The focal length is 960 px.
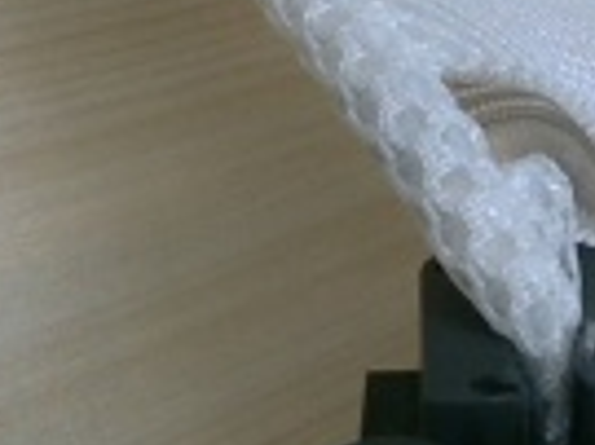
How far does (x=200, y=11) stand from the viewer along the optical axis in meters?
0.166

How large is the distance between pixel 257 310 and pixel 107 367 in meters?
0.024

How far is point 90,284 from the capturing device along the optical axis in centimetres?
14.2

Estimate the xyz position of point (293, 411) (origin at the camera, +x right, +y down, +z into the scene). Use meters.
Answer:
(0.000, 0.029, 0.145)

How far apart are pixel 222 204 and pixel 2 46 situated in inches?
1.56

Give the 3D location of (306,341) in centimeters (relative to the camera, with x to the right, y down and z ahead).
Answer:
(0.2, 1.9, 15.1)

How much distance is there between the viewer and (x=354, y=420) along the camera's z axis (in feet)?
0.494

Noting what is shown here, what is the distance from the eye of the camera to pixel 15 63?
5.94 inches

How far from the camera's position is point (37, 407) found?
0.437 ft

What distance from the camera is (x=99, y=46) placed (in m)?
0.157

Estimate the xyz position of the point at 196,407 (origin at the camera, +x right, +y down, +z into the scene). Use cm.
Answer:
(-1.4, 2.7, 14.1)

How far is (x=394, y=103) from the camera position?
97 mm

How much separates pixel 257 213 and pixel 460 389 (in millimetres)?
80

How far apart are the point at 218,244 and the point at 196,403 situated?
2.5cm

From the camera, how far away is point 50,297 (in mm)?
139

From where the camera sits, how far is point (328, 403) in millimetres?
148
